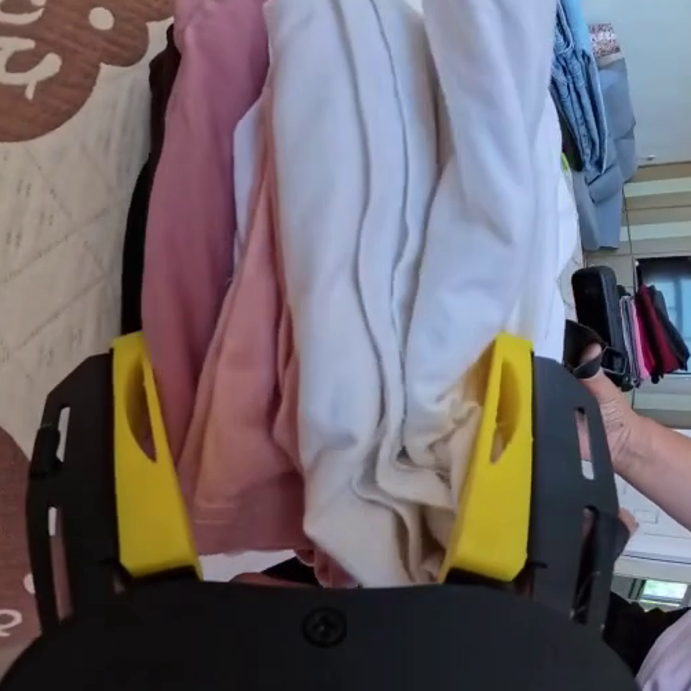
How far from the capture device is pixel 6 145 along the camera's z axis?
109 mm

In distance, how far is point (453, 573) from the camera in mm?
63

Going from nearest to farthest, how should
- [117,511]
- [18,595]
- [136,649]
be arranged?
[136,649] → [117,511] → [18,595]

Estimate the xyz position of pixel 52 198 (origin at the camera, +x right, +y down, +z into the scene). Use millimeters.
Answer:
(-126, -64, 129)

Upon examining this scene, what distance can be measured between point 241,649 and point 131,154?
20.1 cm

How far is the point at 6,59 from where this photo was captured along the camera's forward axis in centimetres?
9.9

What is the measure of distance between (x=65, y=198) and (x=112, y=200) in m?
0.023

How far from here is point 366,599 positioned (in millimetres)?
52

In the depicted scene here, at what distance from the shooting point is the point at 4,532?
114mm

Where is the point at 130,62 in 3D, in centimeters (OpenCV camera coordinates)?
(-11.1, -15.1, 15.0)

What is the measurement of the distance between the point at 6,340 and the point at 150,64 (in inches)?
6.41

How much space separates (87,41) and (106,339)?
6.12 inches

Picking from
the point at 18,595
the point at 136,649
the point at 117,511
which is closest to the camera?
the point at 136,649

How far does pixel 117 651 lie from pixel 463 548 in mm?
60

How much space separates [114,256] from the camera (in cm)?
15.4

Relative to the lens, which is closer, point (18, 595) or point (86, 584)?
point (86, 584)

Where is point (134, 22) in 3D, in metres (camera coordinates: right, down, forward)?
(-0.112, -0.179, 0.146)

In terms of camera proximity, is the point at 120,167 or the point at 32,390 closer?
the point at 32,390

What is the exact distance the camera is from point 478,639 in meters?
0.046

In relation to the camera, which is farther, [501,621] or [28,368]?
[28,368]

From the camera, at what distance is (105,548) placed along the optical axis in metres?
0.057

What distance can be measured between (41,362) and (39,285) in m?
0.033

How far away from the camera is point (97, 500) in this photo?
0.064 metres
